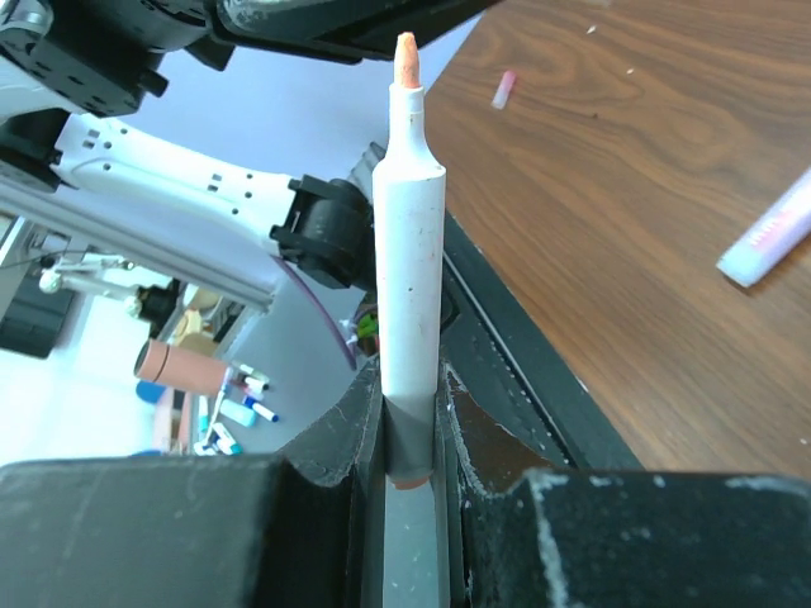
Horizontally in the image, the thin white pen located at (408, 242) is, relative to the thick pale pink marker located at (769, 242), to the left.
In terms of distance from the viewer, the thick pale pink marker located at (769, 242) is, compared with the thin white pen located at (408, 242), farther.
